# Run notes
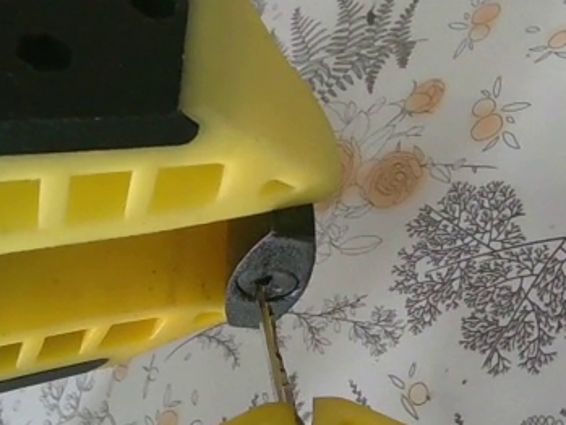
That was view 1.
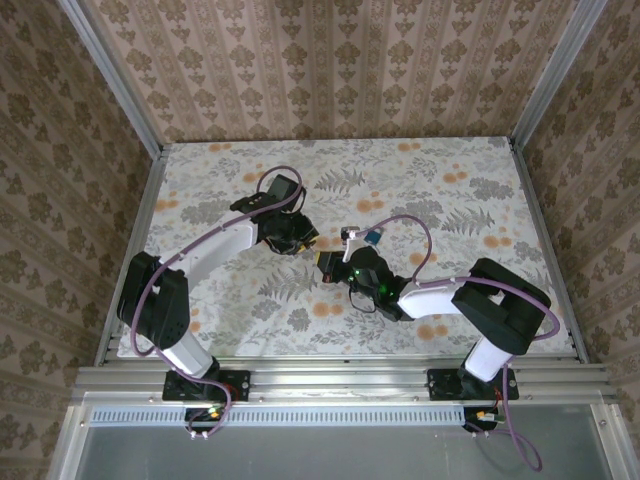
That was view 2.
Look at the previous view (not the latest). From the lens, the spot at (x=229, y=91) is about 7.9 cm away.
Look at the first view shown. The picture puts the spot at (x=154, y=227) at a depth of 8.8 cm.
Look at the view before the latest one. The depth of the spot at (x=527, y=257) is 20.1 cm.
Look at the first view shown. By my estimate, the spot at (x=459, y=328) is 20.6 cm from the camera.
